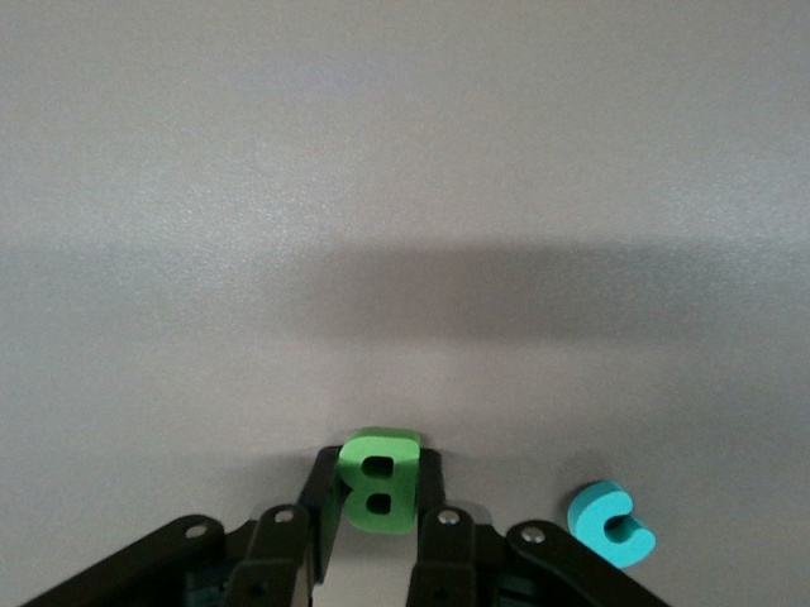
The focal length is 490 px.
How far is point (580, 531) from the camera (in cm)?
15.2
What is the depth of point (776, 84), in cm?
14.3
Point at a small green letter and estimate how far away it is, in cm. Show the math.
Pixel: (377, 464)
Edges: (373, 532), (381, 427)
Size in pixels = √((381 - 373)² + (532 - 427)²) = 105 px
Real size ≈ 3.3 cm
Depth = focal length × real size / size in pixels = 490 × 3.3 / 105 = 15.4 cm
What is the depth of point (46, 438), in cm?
15.8
